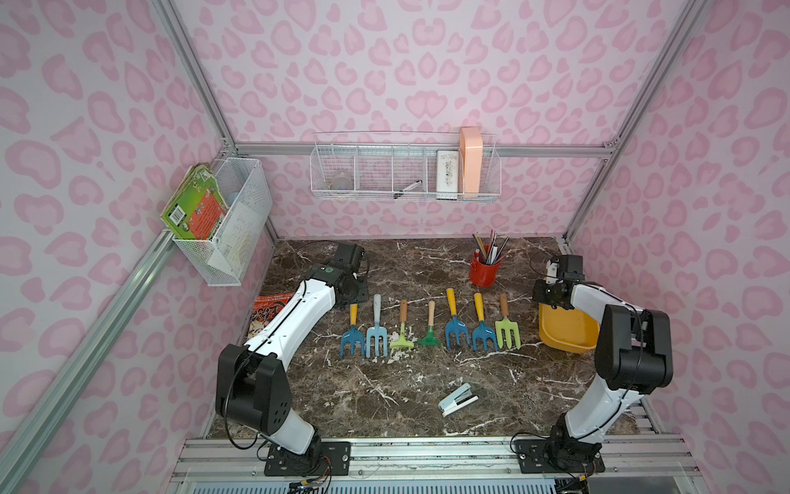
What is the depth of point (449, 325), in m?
0.98
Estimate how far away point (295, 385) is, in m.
0.87
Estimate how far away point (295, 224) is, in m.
1.23
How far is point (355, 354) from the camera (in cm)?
92.7
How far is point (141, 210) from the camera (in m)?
0.66
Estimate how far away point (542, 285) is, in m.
0.91
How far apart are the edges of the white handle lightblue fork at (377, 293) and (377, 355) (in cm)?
20.7
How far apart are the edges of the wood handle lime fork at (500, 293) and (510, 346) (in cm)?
17.5
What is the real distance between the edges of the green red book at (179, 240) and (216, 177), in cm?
18.6
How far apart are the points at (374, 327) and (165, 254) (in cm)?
56.7
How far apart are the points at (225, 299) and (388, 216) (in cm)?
62.6
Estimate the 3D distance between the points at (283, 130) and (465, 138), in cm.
55.1
